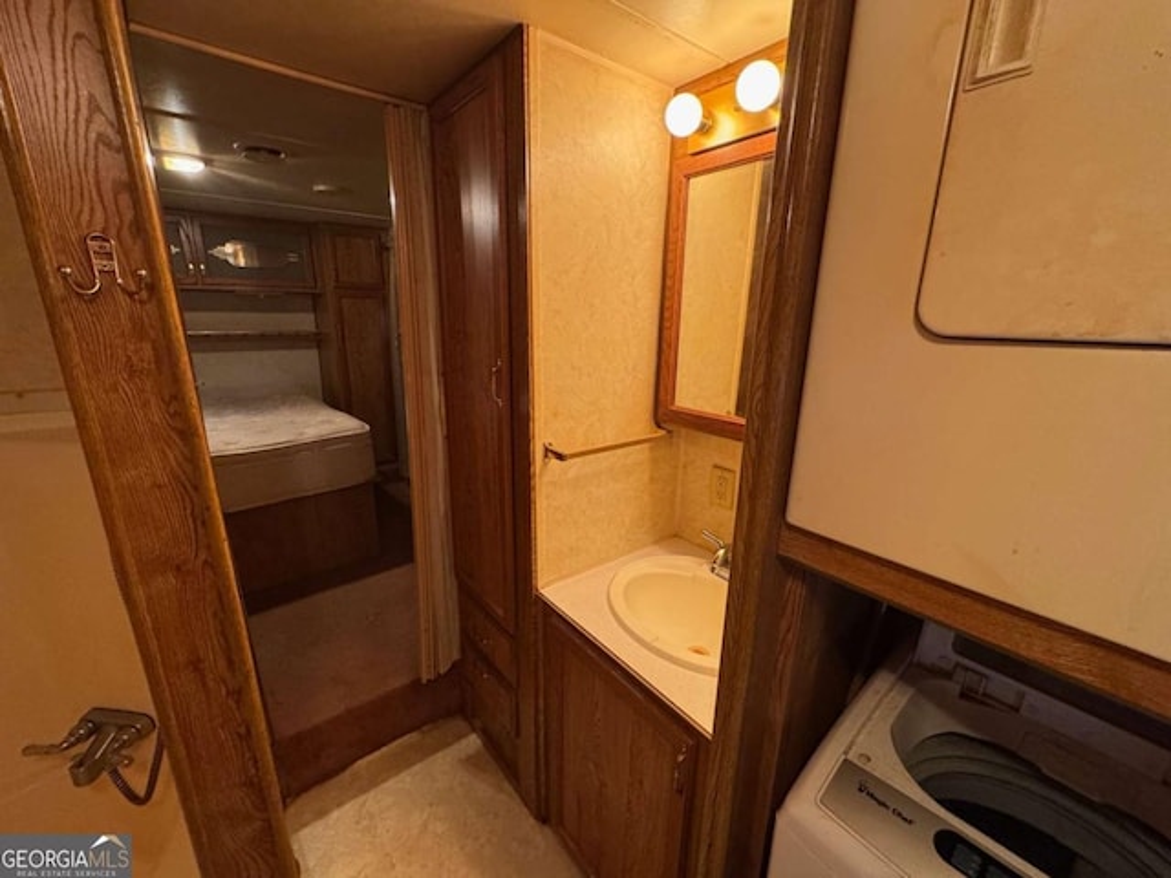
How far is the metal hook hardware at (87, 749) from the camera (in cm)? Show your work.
Endpoints: (21, 753), (156, 724)
Real size ≈ 25.8 cm
Apparent size = √((156 - 21)² + (753 - 724)²) = 138 px
Focal length ≈ 470 px
Depth = focal length × real size / apparent size = 470 × 25.8 / 138 = 87.9 cm
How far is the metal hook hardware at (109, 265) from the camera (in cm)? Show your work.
Endpoints: (84, 236), (143, 292)
Real size ≈ 11.1 cm
Apparent size = √((143 - 84)² + (292 - 236)²) = 81 px
Depth = focal length × real size / apparent size = 470 × 11.1 / 81 = 64.4 cm
